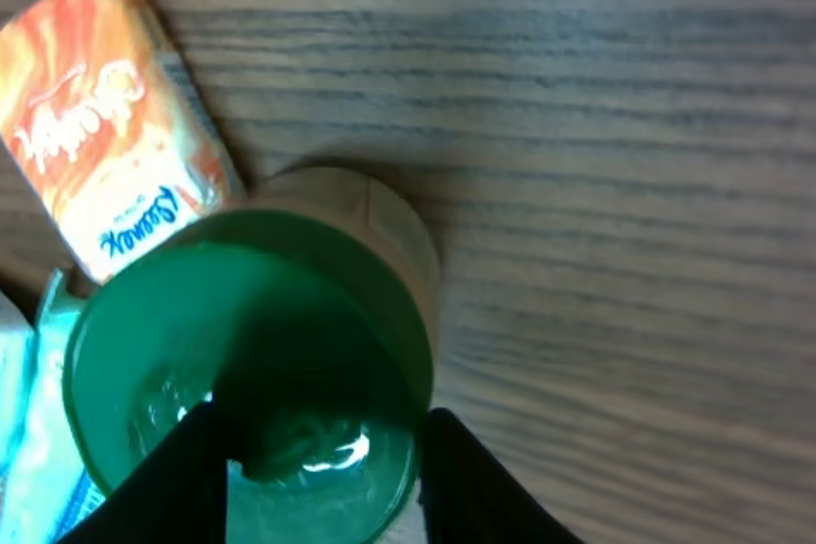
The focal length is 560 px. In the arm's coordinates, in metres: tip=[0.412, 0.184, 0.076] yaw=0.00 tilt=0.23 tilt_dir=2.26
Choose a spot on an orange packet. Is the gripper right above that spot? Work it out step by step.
Orange packet: at (76, 80)
Spot straight below the gripper: (337, 436)
Error right in the image ≈ -0.078 m
Error up in the image ≈ 0.059 m
Image right, in the arm's axes = (cos(yaw), sin(yaw)) = (cos(0.00), sin(0.00)) = (1.000, 0.000)
Image up, in the arm's axes = (-sin(yaw), cos(yaw)) = (0.000, 1.000)
Move = error right × image right + error up × image up = -0.078 × (1.000, 0.000) + 0.059 × (0.000, 1.000) = (-0.078, 0.059) m
New position = tip + move = (0.412, 0.184) + (-0.078, 0.059) = (0.334, 0.243) m
Distance to move = √((-0.078)² + 0.059²) = 0.098 m
Lined up (within 0.02 m)? 0.098 ≥ 0.02, so no
